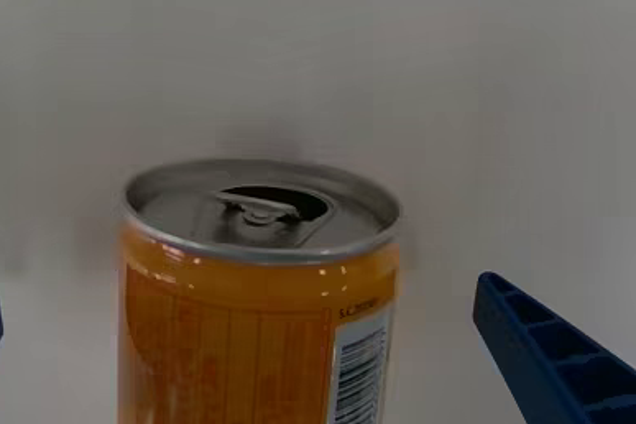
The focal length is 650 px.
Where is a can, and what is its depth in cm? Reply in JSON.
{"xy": [258, 390], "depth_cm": 10.1}
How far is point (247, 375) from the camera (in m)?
0.100
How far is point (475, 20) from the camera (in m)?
0.139
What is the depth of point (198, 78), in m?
0.143
